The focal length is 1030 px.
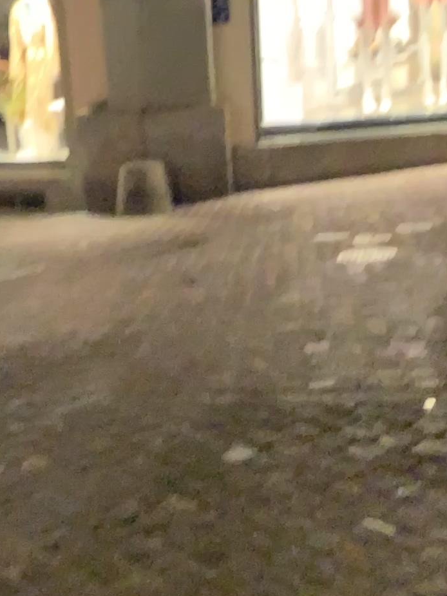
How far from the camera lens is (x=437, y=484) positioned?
2.62m

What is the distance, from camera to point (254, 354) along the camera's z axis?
3767 mm

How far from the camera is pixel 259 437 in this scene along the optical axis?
303 centimetres

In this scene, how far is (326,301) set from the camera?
424 cm

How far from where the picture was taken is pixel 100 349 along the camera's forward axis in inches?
159

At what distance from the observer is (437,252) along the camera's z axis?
4.67m

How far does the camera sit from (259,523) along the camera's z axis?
251 cm

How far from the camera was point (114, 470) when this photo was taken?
9.47ft

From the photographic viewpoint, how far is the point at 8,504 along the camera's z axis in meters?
2.77
